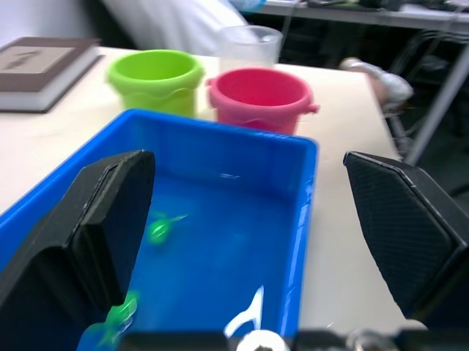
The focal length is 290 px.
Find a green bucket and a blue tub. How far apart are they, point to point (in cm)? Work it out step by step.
Green bucket: at (173, 80), depth ~ 31.1 cm
Blue tub: at (266, 199), depth ~ 28.5 cm
Gap in the image plane ~ 16.0 cm
Depth gap = 31.1 - 28.5 = 2.6 cm
Total distance = sqrt(gap in the image plane**2 + depth gap**2) = sqrt(16.0**2 + 2.6**2) = 16.2 cm
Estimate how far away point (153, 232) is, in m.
0.247
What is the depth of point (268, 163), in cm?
26.6
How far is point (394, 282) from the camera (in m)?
0.071
